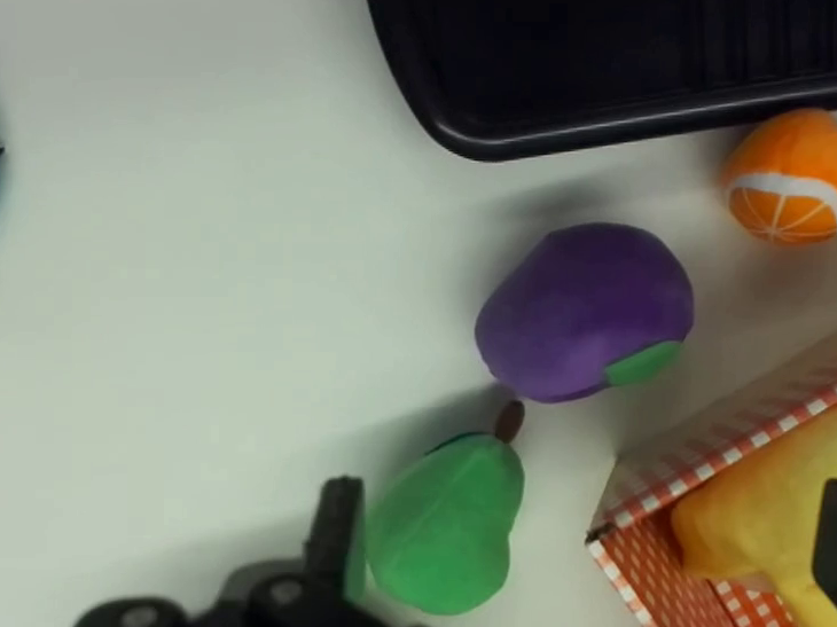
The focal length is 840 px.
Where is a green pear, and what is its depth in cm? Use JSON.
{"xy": [450, 522], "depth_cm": 33.7}
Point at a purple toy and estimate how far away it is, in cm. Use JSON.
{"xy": [587, 312], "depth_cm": 31.4}
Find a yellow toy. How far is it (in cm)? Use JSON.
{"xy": [753, 522], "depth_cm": 30.8}
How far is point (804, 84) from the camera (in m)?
0.327
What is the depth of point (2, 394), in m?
0.383
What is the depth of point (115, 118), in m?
0.352
